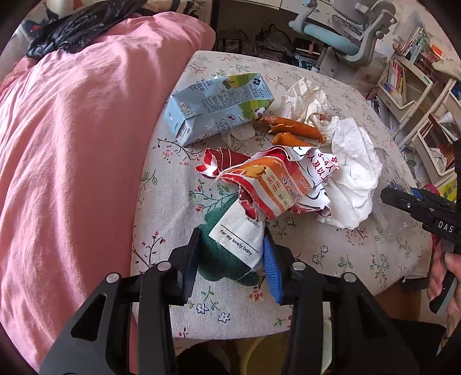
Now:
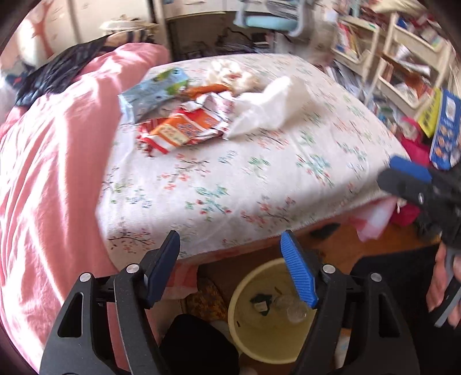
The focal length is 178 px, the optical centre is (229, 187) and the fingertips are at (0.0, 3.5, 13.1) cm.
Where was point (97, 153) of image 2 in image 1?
[120, 188]
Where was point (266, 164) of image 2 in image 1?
[350, 268]
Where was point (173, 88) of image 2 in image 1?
[250, 107]
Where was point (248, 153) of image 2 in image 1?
[339, 249]
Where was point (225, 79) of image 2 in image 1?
[314, 117]
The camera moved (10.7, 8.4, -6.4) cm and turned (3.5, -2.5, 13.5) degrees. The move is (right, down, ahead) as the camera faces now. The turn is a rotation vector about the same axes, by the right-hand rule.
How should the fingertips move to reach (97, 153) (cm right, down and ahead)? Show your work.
Same point in image 1: (120, 188)
Lens distortion: too large to triangulate
Depth by eye ~ 19.9 cm
Right of the camera ~ -18.8 cm
Down from the camera ~ -4.8 cm
From the fingertips = (right, down, depth) - fingertips = (-18.8, -4.8, 19.9) - (0.0, 3.5, 13.1) = (-18.8, -8.3, 6.8) cm
Is that point where the fingertips would close? no
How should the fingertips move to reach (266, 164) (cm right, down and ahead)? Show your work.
Same point in image 1: (350, 268)
Lens distortion: too large to triangulate
Depth by eye ~ 19.1 cm
Right of the camera = (x - centre x) * depth / focal length = (266 - 229) * 19.1 / 178 = 4.0 cm
Down from the camera = (y - centre y) * depth / focal length = (164 - 187) * 19.1 / 178 = -2.5 cm
From the fingertips = (right, down, depth) - fingertips = (4.0, -2.5, 19.1) - (0.0, 3.5, 13.1) = (4.0, -6.0, 6.0) cm
Is that point where the fingertips would close? no
